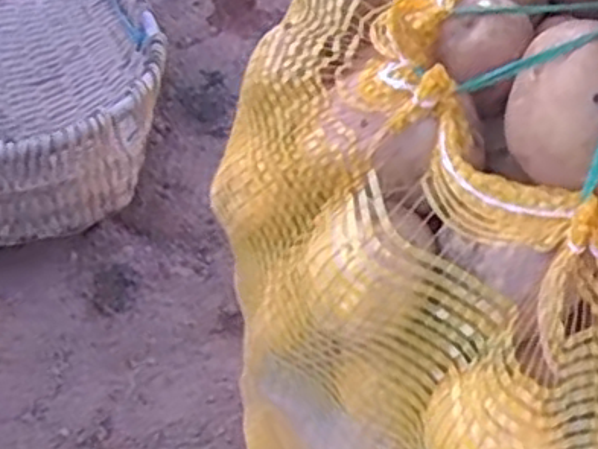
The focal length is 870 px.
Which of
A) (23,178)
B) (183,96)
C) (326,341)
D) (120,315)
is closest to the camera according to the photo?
(326,341)

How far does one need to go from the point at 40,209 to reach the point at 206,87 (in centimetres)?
40.7

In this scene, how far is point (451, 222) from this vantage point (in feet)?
1.03

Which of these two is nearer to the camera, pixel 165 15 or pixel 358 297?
pixel 358 297

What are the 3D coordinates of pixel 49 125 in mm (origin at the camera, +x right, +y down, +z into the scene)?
(-374, -149, 1297)

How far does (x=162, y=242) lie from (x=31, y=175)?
0.25 m

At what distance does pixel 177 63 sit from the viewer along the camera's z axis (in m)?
1.36

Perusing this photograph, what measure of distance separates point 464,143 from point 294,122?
7.3 centimetres

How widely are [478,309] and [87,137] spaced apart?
0.77 metres

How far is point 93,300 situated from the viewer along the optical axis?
1103 millimetres

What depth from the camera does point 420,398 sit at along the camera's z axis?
323 mm

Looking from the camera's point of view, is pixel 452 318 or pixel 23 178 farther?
pixel 23 178

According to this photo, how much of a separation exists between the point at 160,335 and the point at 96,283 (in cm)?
11.5

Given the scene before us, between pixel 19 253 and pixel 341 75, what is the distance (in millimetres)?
886

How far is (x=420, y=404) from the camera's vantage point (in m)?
0.32

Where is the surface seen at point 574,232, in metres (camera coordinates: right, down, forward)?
(0.093, 0.002, 0.296)

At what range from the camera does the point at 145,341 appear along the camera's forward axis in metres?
1.07

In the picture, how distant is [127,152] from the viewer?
106.8cm

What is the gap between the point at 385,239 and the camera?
0.31 meters

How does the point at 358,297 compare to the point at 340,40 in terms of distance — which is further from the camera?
the point at 340,40

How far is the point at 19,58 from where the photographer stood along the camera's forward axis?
1377 millimetres

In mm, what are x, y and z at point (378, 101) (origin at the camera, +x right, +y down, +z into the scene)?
(30, -47, 331)

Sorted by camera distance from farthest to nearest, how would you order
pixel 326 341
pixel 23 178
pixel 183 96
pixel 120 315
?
pixel 183 96 > pixel 120 315 > pixel 23 178 > pixel 326 341
